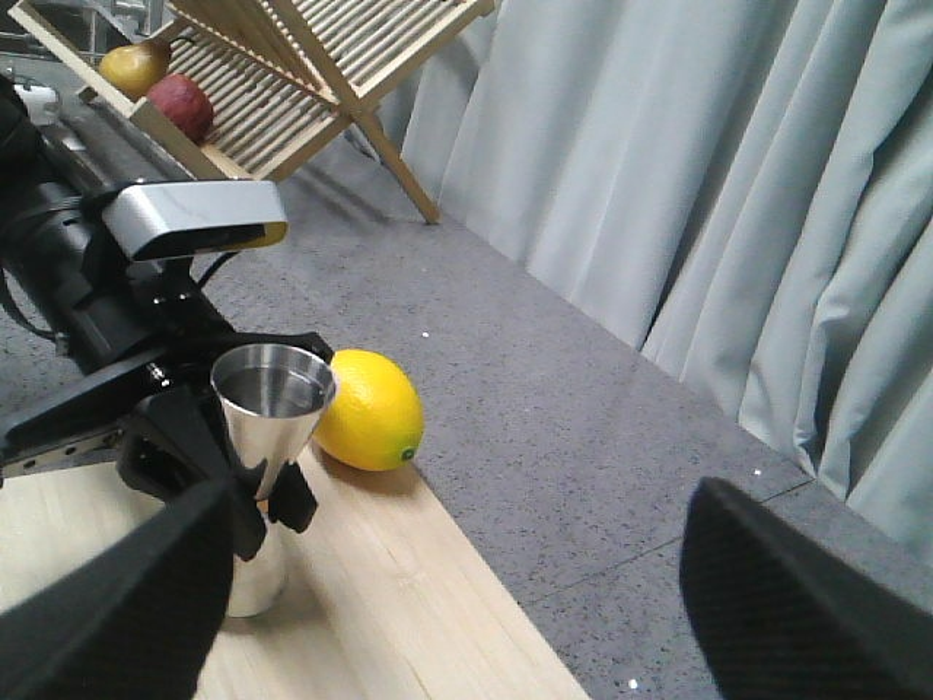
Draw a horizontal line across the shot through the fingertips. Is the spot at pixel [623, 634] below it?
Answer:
Yes.
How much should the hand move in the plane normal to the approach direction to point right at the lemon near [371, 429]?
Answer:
Go 53mm left and 119mm down.
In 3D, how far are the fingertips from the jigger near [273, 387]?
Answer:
186mm away.
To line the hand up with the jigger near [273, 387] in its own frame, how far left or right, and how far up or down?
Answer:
You'd move 77mm left and 49mm down.
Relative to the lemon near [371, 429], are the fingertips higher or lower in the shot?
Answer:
The fingertips are lower in the shot.
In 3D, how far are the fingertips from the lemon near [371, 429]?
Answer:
289mm away.
